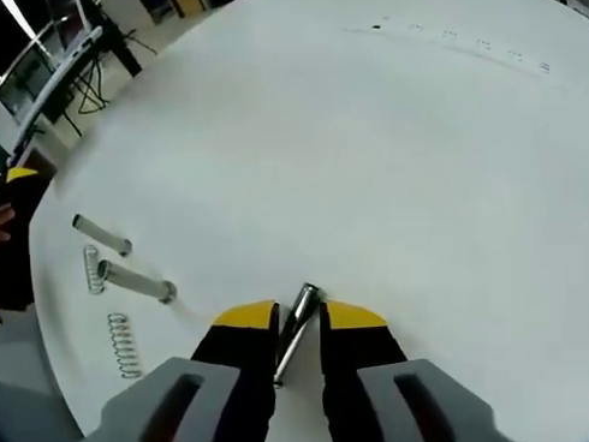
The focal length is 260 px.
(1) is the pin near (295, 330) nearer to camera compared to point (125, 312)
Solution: Yep.
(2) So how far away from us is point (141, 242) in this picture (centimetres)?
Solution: Maybe 19.1 centimetres.
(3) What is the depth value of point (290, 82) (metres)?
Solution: Its depth is about 0.224 metres.
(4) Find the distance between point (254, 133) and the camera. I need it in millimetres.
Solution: Looks like 204 millimetres.
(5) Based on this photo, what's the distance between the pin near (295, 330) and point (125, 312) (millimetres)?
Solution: 143 millimetres
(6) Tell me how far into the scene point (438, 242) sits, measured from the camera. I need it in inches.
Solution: Estimated at 4.9 inches.
